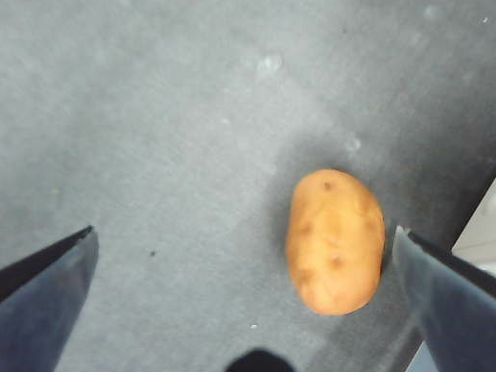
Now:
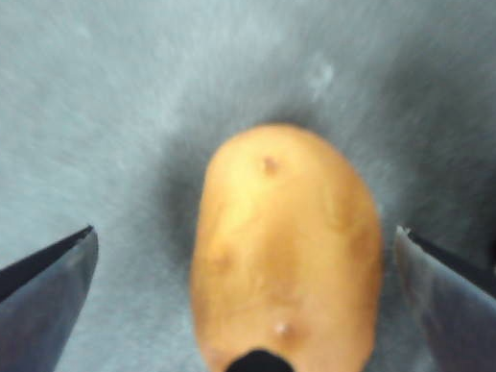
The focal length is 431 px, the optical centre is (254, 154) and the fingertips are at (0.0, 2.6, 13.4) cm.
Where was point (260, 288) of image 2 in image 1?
[323, 239]
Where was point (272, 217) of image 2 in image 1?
[329, 209]
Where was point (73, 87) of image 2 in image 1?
[220, 150]
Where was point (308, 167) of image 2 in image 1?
[346, 187]
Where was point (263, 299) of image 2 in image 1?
[325, 244]
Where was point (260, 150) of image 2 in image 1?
[322, 179]
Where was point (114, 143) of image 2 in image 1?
[241, 179]
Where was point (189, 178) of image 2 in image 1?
[280, 199]
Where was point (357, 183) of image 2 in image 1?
[370, 196]
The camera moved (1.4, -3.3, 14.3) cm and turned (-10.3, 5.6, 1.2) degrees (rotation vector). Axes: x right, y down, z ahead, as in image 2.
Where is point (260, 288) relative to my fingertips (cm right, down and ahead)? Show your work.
Match in image 1: (323, 239)
Lens distortion: small
Corrected for the turn = (323, 239) rotated by (10.3, -5.6, -1.2) degrees = (280, 159)
Shift in y = 159 - 288 = -129 px
Pixels from centre = 159 - 154 = 5 px
Depth = (focal length * move down - pixels from centre * move ahead) / shift = (431 * (-3.3) - 5 * 14.3) / (-129) = (-1422.3 - 71.5) / (-129) = -1493.8 / (-129) = 11.6 cm
Right of the camera = (x - centre x) * depth / focal length = (260 - 254) * 11.6 / 431 = 0.2 cm
Down from the camera = (y - centre y) * depth / focal length = (288 - 154) * 11.6 / 431 = 3.6 cm
Offset = (right, down, depth) - fingertips = (0.2, 3.6, 11.6) - (0.0, 2.6, 13.4) = (0.2, 1.0, -1.8) cm
Between the fingers? yes
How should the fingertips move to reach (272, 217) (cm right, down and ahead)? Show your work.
Match in image 1: (329, 209)
Lens distortion: small
Corrected for the turn = (329, 209) rotated by (10.3, -5.6, -1.2) degrees = (286, 130)
Shift in y = 130 - 217 = -87 px
Pixels from centre = 130 - 154 = -24 px
Depth = (focal length * move down - pixels from centre * move ahead) / shift = (431 * (-3.3) - (-24) * 14.3) / (-87) = (-1422.3 - (-343.2)) / (-87) = -1079.1 / (-87) = 12.4 cm
Right of the camera = (x - centre x) * depth / focal length = (272 - 254) * 12.4 / 431 = 0.5 cm
Down from the camera = (y - centre y) * depth / focal length = (217 - 154) * 12.4 / 431 = 1.8 cm
Offset = (right, down, depth) - fingertips = (0.5, 1.8, 12.4) - (0.0, 2.6, 13.4) = (0.5, -0.8, -1.0) cm
Between the fingers? maybe
